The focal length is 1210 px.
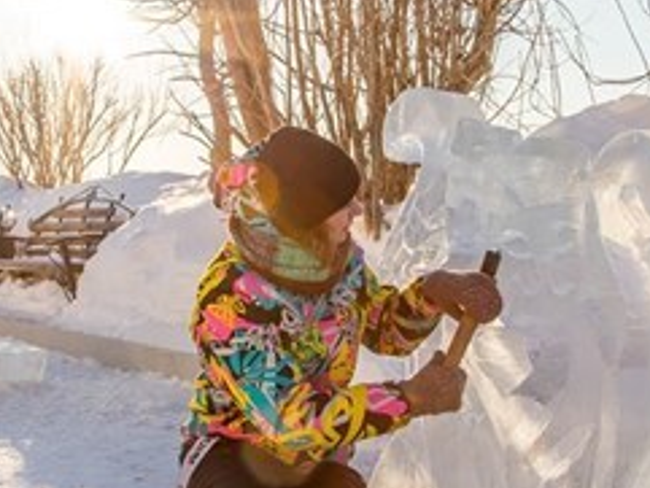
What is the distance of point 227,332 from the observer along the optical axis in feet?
8.59

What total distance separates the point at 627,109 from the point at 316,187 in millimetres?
5272

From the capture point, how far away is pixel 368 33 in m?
7.58

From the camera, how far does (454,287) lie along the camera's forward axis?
2809 mm

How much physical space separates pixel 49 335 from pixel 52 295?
148 inches

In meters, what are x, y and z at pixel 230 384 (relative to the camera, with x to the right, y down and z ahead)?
(-0.20, 0.30, 2.63)

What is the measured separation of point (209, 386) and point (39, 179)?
23.6 m

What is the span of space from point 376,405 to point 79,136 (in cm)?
2383

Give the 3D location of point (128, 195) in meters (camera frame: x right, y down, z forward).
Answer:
(-2.88, -0.72, 17.92)

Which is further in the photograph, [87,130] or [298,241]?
[87,130]

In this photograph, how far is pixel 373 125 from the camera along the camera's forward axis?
7.94 m

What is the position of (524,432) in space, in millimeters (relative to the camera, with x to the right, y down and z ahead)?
(506, 478, 3082)

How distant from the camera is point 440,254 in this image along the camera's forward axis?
326 centimetres

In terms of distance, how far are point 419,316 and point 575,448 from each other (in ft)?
1.61

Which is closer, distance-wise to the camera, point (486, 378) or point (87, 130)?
point (486, 378)

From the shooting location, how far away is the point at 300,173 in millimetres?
2617

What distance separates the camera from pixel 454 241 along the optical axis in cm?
323

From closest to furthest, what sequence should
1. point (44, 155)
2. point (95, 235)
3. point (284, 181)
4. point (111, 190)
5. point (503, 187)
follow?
point (284, 181)
point (503, 187)
point (95, 235)
point (111, 190)
point (44, 155)

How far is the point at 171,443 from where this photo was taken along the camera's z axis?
211 inches

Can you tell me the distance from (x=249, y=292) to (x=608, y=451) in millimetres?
937

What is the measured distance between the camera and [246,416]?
8.83 ft

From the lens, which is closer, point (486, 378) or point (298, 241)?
point (298, 241)

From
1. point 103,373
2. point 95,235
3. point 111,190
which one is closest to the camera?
point 103,373
